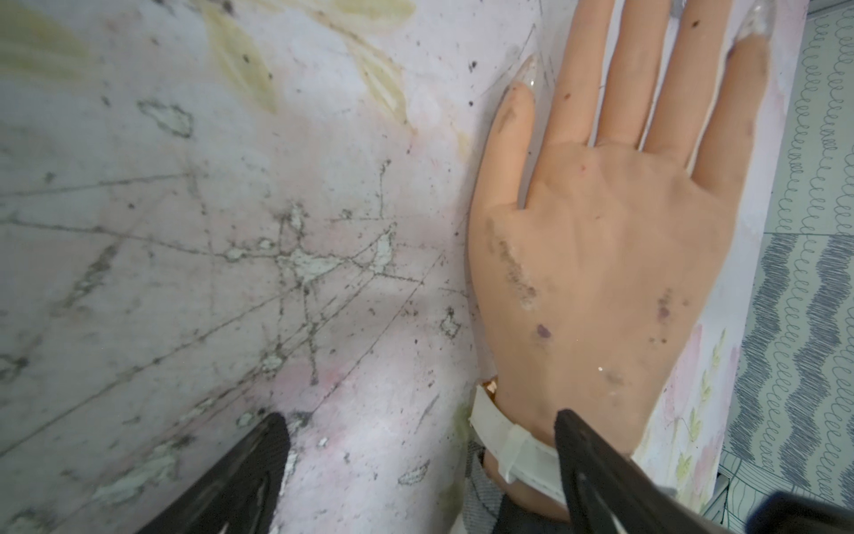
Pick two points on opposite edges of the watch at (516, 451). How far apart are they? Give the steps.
Actual span ≈ 2.1 cm
Edges: (498, 473), (531, 434)
Span in pixels = √((531 - 498)² + (473 - 434)²) = 51 px
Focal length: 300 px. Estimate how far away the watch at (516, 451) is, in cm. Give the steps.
Depth = focal length · actual span / span in pixels = 300 · 2.1 / 51 = 12.4 cm
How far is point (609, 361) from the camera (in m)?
0.111
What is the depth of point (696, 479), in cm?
39.6
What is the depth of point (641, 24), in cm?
11.4
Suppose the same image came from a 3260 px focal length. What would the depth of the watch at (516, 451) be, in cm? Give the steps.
Depth = focal length · actual span / span in pixels = 3260 · 2.1 / 51 = 134.2 cm
